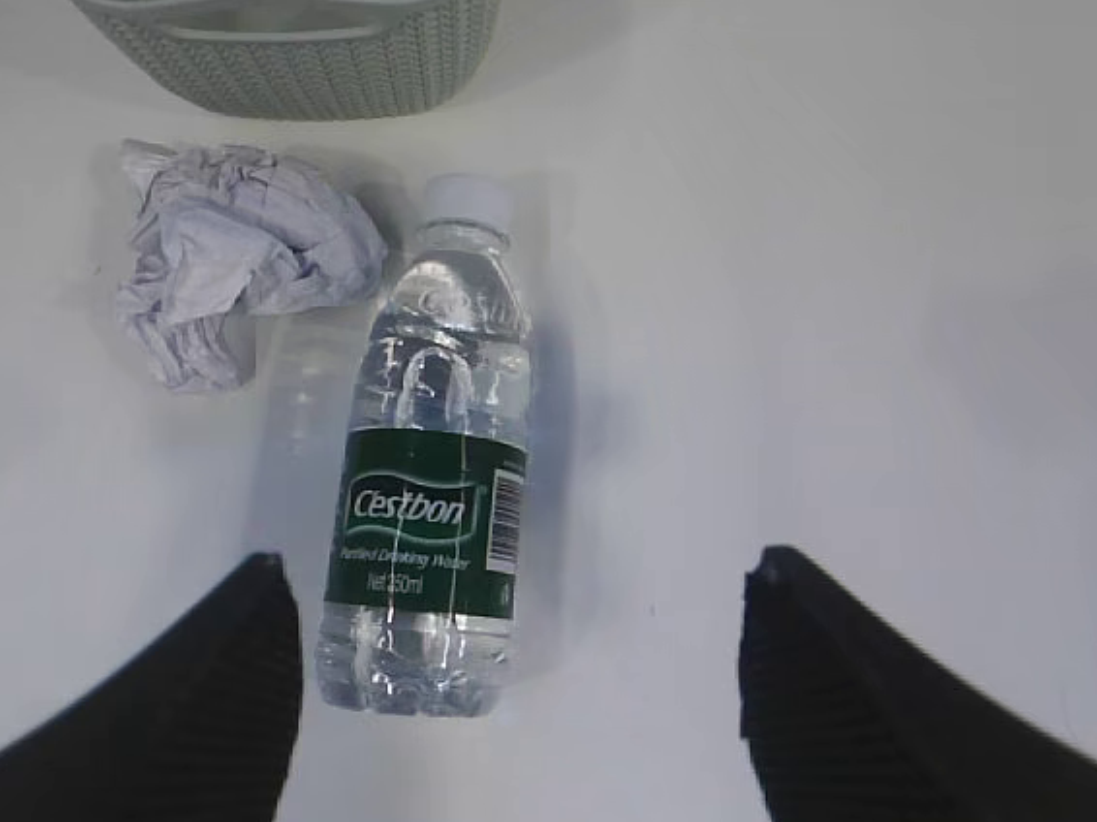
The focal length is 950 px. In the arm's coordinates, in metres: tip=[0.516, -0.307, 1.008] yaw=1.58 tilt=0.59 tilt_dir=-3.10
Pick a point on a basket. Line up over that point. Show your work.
Basket: at (297, 35)
Spot straight below the gripper: (515, 553)
Error right in the image ≈ -0.068 m
Error up in the image ≈ 0.162 m
Image right, in the arm's axes = (cos(yaw), sin(yaw)) = (cos(1.58), sin(1.58)) = (-0.009, 1.000)
Image up, in the arm's axes = (-sin(yaw), cos(yaw)) = (-1.000, -0.009)
Move = error right × image right + error up × image up = -0.068 × (-0.009, 1.000) + 0.162 × (-1.000, -0.009) = (-0.161, -0.069) m
Target = tip + move = (0.516, -0.307) + (-0.161, -0.069) = (0.355, -0.376) m
Length of the move = √((-0.161)² + (-0.069)²) = 0.175 m
Lined up to begin with (within 0.02 m)? 0.175 ≥ 0.02, so no
